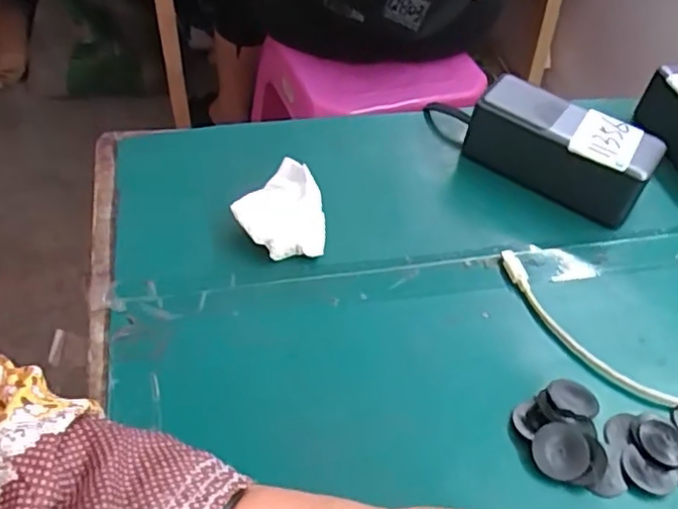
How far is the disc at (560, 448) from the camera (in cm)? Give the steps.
Opposite edges: (561, 422), (561, 482)
True size ≈ 3.1 cm
Apparent size = 482 - 422 = 60 px
Focal length ≈ 660 px
Depth = focal length * true size / apparent size = 660 * 3.1 / 60 = 34.1 cm
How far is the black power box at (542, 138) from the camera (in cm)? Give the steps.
Opposite edges: (475, 105), (643, 189)
True size ≈ 13.7 cm
Apparent size = sqrt((643 - 475)^2 + (189 - 105)^2) = 188 px
Depth = focal length * true size / apparent size = 660 * 13.7 / 188 = 48.1 cm
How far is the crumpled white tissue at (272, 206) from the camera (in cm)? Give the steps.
Opposite edges: (264, 185), (324, 253)
True size ≈ 5.9 cm
Apparent size = sqrt((324 - 264)^2 + (253 - 185)^2) = 91 px
Depth = focal length * true size / apparent size = 660 * 5.9 / 91 = 42.8 cm
